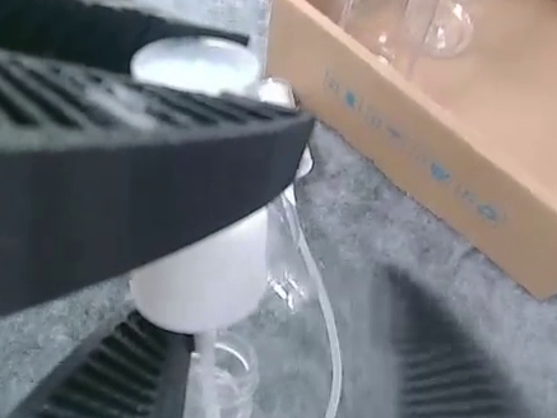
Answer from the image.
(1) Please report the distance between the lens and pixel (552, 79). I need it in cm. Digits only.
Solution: 28.5
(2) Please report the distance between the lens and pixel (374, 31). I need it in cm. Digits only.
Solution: 28.6
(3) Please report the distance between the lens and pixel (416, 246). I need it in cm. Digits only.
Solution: 23.5
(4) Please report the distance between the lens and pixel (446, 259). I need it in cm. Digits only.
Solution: 23.4
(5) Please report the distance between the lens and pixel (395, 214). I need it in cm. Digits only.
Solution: 24.1
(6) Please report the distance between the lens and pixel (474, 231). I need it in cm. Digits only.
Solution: 22.6
